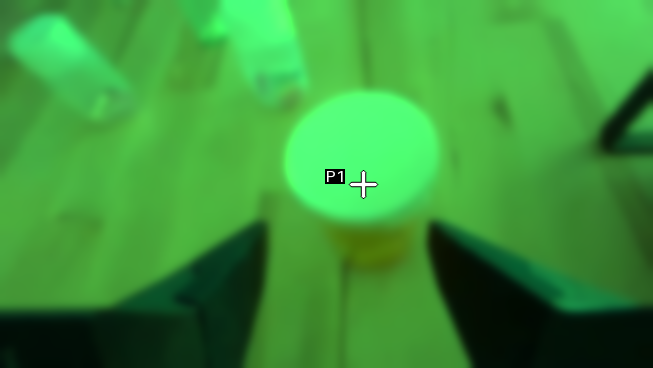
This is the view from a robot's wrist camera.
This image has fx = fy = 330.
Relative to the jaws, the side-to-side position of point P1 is 0.2cm right.
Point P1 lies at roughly 11.2cm from the camera.
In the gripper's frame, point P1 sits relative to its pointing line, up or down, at 1.6cm up.
